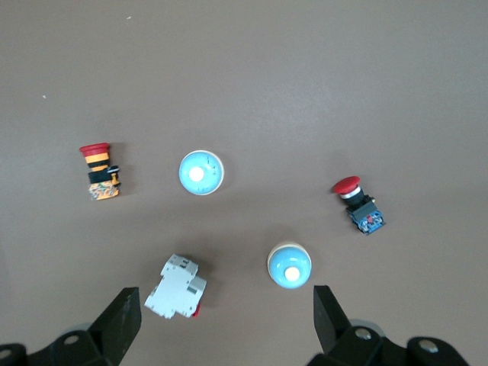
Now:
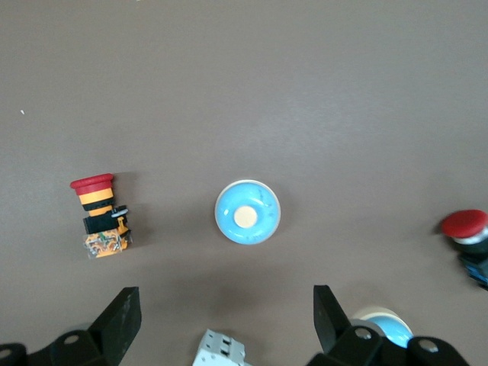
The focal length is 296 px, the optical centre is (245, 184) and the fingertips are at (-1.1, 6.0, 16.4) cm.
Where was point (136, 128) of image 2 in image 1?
[125, 111]
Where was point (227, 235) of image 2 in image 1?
[185, 187]
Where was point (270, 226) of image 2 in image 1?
[214, 182]
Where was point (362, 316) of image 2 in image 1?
[279, 246]
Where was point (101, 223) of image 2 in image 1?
[100, 176]
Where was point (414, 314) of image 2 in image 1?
[314, 247]
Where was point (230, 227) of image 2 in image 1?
[187, 182]
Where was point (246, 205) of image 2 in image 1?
[198, 167]
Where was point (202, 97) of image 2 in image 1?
[172, 91]
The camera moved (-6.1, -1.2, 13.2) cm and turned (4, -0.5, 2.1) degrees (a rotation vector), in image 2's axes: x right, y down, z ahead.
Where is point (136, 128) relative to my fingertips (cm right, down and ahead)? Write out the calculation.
Match in image 1: (125, 111)
Lens distortion: small
Without the rotation = (125, 111) rotated by (-4, 0.5, -2.1) degrees = (127, 137)
Shift in x = 127 - 136 = -9 px, too small to triangulate
Estimated depth ≈ 30.0 cm
Right of the camera ≈ -11.2 cm
Down from the camera ≈ -5.7 cm
Offset = (right, down, depth) - fingertips = (-11.2, -5.7, 30.0) - (-1.1, 6.0, 16.4) = (-10.1, -11.7, 13.6) cm
Is that point where the fingertips would close? no
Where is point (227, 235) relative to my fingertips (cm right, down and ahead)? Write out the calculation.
Match in image 1: (185, 187)
Lens distortion: small
Without the rotation = (185, 187) rotated by (-4, 0.5, -2.1) degrees = (188, 210)
Shift in x = 188 - 227 = -39 px
Pixels from centre = 188 - 245 = -57 px
Depth = (focal length × move right - pixels from centre × move ahead) / shift = (296 × (-6.1) - (-57) × 13.2) / (-39) = (-1805.6 - (-752.4)) / (-39) = -1053.2 / (-39) = 27.0 cm
Right of the camera = (x - centre x) × depth / focal length = (227 - 245) × 27.0 / 296 = -1.6 cm
Down from the camera = (y - centre y) × depth / focal length = (235 - 184) × 27.0 / 296 = 4.7 cm
Offset = (right, down, depth) - fingertips = (-1.6, 4.7, 27.0) - (-1.1, 6.0, 16.4) = (-0.5, -1.3, 10.6) cm
Is that point where the fingertips would close? no
